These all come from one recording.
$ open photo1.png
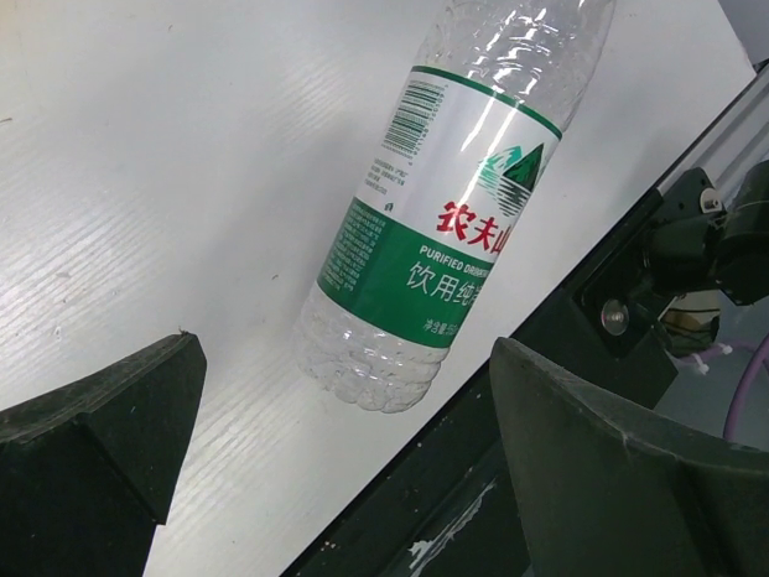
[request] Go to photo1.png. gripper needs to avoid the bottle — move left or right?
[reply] left
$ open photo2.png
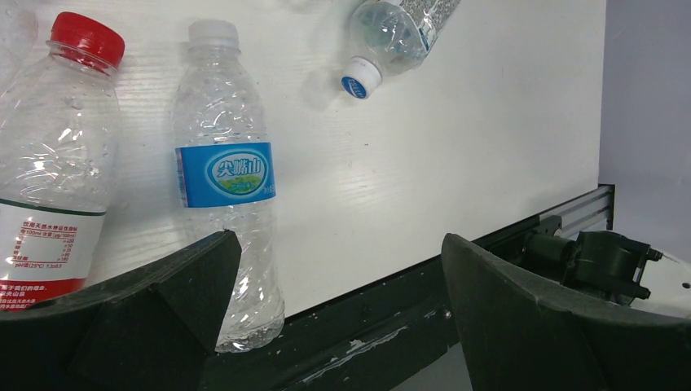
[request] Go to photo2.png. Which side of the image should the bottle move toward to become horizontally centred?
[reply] right
